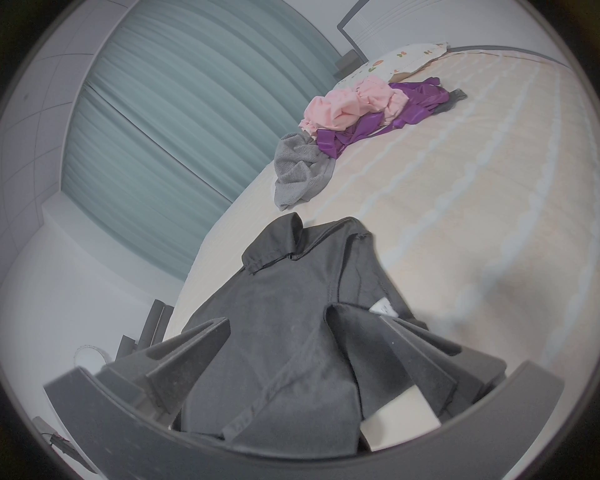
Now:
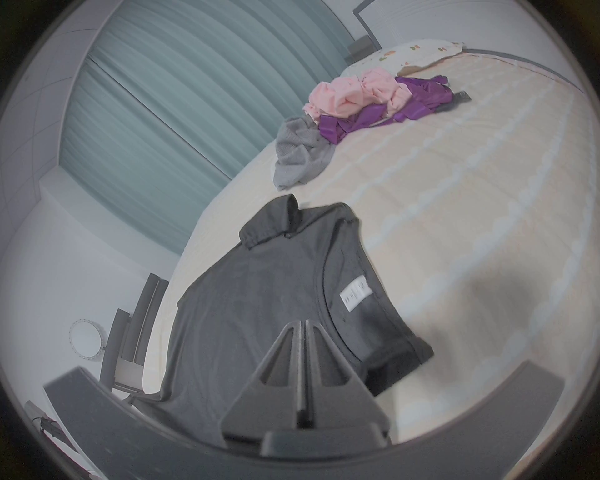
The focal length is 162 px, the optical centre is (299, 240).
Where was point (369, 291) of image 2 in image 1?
[394, 314]
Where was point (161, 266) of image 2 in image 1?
[165, 291]
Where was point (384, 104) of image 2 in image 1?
[381, 112]
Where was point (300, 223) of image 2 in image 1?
[307, 243]
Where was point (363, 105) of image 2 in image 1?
[360, 115]
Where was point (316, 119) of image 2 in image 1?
[313, 134]
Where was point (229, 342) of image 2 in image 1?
[237, 376]
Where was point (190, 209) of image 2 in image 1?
[193, 234]
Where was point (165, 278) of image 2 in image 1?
[170, 304]
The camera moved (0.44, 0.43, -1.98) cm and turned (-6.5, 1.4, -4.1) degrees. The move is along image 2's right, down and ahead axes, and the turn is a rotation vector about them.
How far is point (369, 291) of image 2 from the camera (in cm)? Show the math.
Match in image 1: (394, 314)
Lens distortion: too large to triangulate
Estimated depth ≈ 13.6 cm
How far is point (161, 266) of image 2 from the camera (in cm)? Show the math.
Match in image 1: (165, 291)
Lens distortion: too large to triangulate
Estimated depth ≈ 191.0 cm
